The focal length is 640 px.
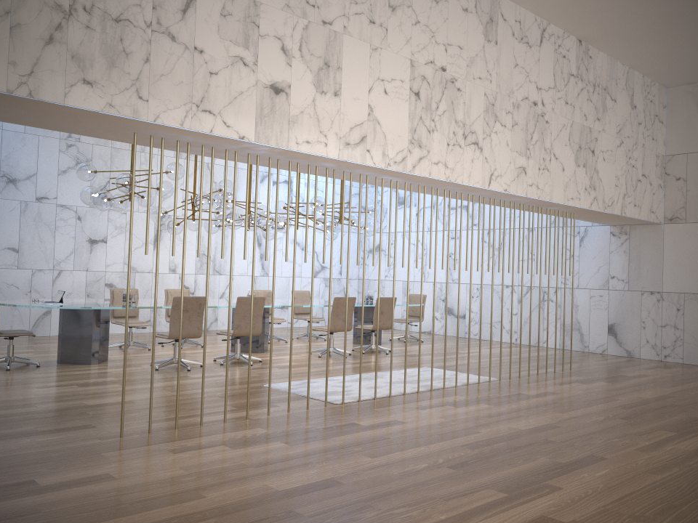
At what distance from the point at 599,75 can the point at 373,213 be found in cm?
465

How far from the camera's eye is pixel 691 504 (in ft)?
13.3

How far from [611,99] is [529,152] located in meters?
2.67

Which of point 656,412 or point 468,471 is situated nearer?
point 468,471

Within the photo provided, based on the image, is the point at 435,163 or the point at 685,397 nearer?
the point at 435,163

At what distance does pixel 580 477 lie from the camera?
4541mm

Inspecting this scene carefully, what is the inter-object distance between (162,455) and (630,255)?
1017 centimetres

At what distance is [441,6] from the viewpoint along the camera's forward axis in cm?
740

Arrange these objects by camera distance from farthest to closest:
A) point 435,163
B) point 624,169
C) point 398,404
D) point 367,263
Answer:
point 367,263 → point 624,169 → point 435,163 → point 398,404

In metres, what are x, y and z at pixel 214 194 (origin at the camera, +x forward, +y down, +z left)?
(10.79, -1.13, 2.25)

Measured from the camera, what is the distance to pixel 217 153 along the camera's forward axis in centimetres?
628

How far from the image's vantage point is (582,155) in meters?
9.68

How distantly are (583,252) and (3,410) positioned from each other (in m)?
10.6

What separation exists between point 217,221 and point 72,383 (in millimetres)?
4155

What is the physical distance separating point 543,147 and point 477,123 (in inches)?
60.7

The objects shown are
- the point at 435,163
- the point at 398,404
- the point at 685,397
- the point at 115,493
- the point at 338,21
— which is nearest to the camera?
the point at 115,493

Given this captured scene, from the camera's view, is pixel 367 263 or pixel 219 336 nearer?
pixel 219 336

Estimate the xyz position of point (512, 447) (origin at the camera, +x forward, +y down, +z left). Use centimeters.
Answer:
(528, 152, -133)

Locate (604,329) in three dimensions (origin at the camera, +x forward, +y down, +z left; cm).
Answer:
(1253, 132, -495)

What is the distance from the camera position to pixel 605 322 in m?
12.5

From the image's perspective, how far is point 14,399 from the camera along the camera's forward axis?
6.45 metres

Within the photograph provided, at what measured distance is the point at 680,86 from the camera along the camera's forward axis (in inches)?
460

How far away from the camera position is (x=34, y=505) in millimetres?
3635
